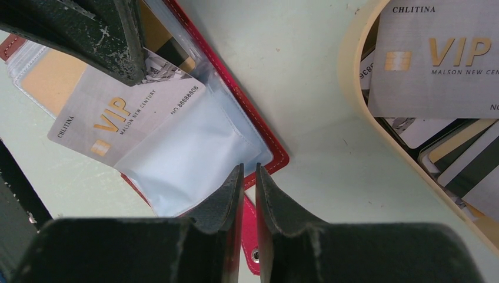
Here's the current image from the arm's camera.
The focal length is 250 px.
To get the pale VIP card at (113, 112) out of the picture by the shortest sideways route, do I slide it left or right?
Left

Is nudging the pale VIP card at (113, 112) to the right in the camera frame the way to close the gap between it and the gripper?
Yes

